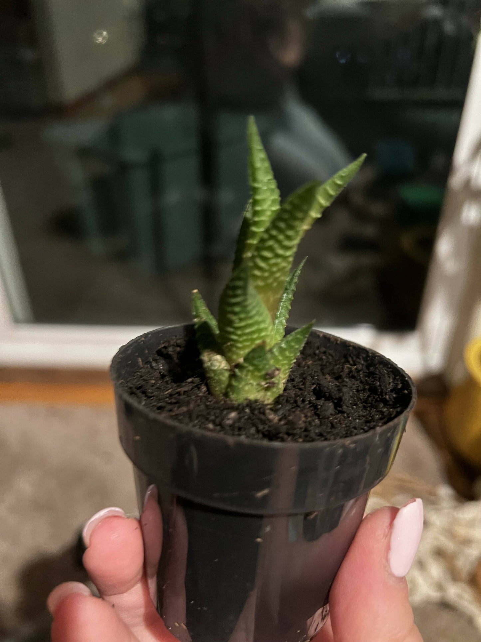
Question: Between the green spiky leaf at 292,233 and the haworthia zebra plant at 262,285, how far is it? Give it in cm.
Answer: I get 1.4 centimetres.

Question: Camera-to-green spiky leaf at 292,233 range? Give it in cm.
Answer: I'd estimate 11.1 centimetres.

Question: need distance the pot rim at 250,439 to the surface at 179,465
Give it in cm.
Answer: roughly 1.5 centimetres

Question: Estimate the distance between the camera and the haworthia zebra plant at 262,285. Give it in cm.
Answer: Somewhere near 12.1 centimetres.

Question: From the camera's point of view, is the surface at 382,389 or the pot rim farther away?
Answer: The surface at 382,389 sits farther back.

Question: Need depth of the surface at 216,364 from the camera. Give it in cm.
Answer: Approximately 12.6 centimetres.

Question: For this image, determine the depth of the surface at 179,465. Give it in cm.
Answer: 11.5 centimetres, roughly.

